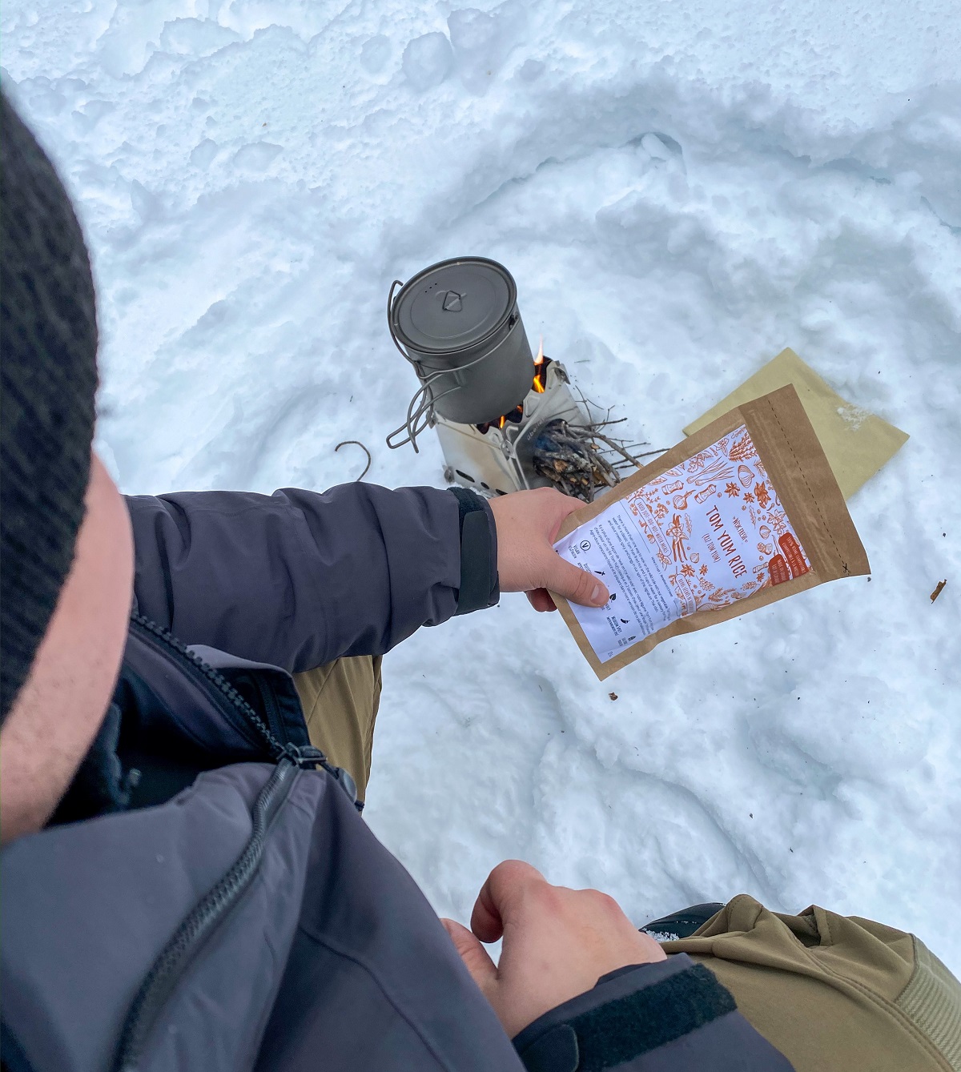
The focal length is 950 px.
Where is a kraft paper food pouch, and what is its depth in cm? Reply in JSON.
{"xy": [710, 531], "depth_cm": 80.1}
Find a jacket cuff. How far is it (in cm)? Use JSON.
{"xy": [476, 553], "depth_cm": 79.5}
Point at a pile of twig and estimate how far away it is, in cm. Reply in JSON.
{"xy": [581, 457], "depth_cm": 105.7}
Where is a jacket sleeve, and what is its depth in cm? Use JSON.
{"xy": [298, 569], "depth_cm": 74.3}
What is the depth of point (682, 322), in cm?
114.4
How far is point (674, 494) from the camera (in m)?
0.807
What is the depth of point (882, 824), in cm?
93.2
